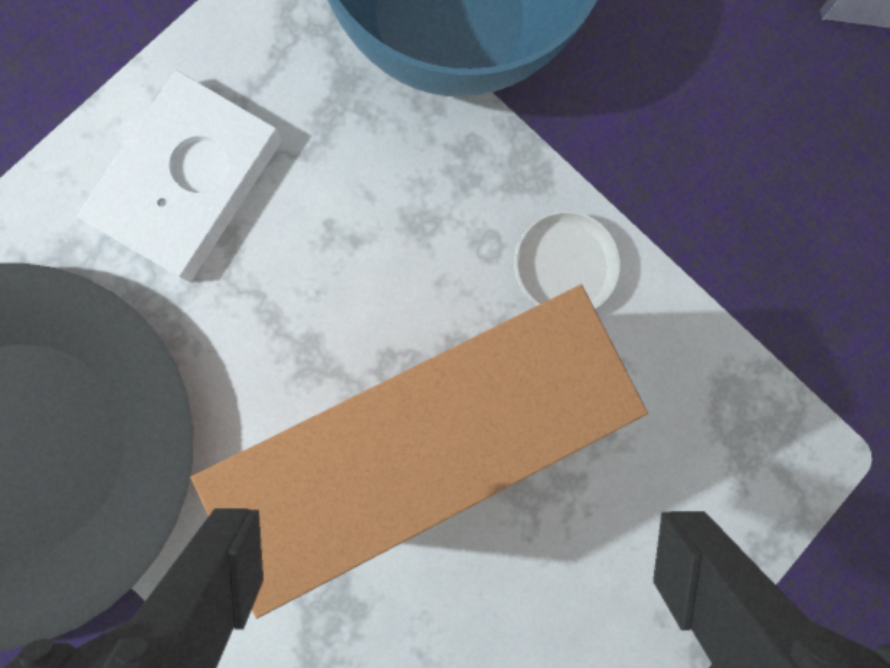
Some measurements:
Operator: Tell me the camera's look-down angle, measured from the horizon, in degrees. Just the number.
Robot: 83
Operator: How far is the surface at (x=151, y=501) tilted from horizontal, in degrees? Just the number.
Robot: 20
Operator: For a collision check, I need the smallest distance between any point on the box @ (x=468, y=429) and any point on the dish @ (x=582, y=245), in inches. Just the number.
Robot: 0.4
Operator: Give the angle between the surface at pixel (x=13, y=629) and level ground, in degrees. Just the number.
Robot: 20
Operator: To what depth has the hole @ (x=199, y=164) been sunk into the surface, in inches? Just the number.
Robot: 0.2
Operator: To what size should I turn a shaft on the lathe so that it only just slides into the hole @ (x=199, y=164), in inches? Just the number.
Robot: 1.2
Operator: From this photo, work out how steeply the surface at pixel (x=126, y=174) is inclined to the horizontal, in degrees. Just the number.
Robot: 0
